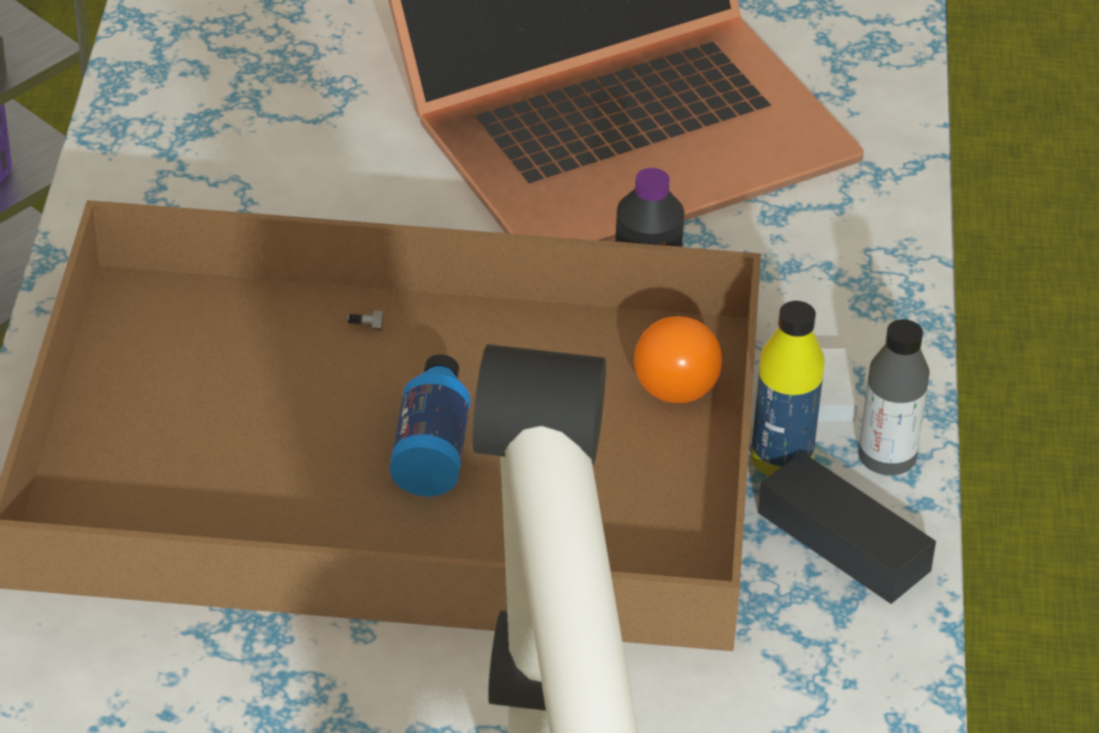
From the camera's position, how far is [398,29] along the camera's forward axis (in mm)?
2897

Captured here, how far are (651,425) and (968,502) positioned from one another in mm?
990

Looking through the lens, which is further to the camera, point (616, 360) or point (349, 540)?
point (616, 360)

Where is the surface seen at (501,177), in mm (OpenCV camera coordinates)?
(-44, -177, 2854)

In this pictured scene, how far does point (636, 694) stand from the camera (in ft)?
7.93

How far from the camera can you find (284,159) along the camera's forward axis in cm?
288.4

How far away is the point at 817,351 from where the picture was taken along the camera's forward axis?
2517 millimetres

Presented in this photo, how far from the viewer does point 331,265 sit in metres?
2.74

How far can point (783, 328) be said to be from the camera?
2.50m

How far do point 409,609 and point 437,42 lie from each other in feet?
2.24

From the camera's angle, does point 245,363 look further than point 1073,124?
No

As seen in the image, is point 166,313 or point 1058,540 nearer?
point 166,313

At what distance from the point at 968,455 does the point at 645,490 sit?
1.09m

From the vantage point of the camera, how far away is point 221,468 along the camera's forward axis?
2582 millimetres

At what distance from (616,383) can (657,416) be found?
0.05 m

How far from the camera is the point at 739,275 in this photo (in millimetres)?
2701

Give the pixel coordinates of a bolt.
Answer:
(368,319)

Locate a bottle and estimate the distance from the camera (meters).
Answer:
(431, 430), 2.539 meters

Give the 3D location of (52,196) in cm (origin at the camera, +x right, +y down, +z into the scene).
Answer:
(-46.0, -15.7, 283.6)
